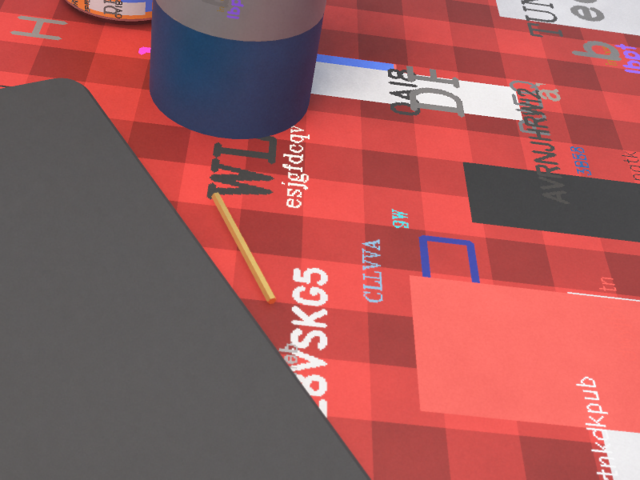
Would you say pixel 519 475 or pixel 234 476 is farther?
pixel 519 475

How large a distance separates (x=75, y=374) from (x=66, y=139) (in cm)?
9.8

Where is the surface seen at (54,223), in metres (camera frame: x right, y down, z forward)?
(-0.077, -0.005, 0.297)

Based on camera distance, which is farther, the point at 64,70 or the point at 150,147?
the point at 64,70

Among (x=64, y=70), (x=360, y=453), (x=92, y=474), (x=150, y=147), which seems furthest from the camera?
(x=64, y=70)

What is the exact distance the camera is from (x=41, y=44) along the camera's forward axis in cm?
38.8

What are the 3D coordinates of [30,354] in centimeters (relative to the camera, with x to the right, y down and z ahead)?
(-7.4, 2.9, 26.0)

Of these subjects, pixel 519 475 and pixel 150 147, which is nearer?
pixel 519 475

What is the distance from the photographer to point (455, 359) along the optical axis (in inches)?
11.67

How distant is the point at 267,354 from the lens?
271 millimetres

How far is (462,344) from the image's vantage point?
0.302 metres

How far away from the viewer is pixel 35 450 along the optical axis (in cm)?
23.9

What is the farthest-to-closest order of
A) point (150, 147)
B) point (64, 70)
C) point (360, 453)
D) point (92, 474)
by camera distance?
point (64, 70), point (150, 147), point (360, 453), point (92, 474)

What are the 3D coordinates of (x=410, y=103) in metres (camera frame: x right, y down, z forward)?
(0.035, -0.053, 0.394)

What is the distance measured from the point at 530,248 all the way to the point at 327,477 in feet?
0.422

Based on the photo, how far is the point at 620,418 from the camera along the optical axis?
0.289 meters

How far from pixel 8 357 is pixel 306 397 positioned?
7.6cm

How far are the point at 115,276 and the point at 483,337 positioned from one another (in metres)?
0.110

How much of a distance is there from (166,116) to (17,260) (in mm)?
99

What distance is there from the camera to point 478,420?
28.1 centimetres

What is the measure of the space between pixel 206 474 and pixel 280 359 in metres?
0.042

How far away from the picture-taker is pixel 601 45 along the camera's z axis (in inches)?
17.78

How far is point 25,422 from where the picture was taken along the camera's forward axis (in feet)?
0.801
